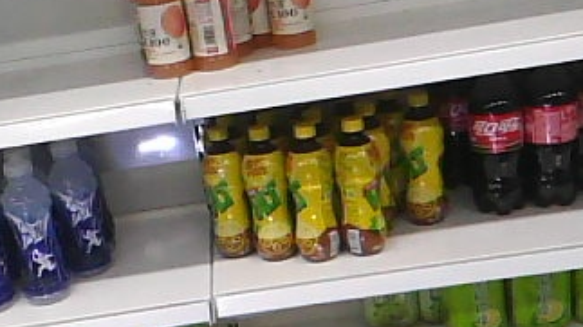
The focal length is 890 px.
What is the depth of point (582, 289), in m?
1.480
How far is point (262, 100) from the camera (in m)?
1.153
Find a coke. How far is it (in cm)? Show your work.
Position in the image: (493, 107)
Endpoints: (471, 144), (522, 144)
Size in the image = 522 - 471 = 51 px
Real size ≈ 7.3 cm
Distance from the camera = focal length · real size / size in the image = 890 · 7.3 / 51 = 127.4 cm
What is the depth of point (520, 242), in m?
1.276
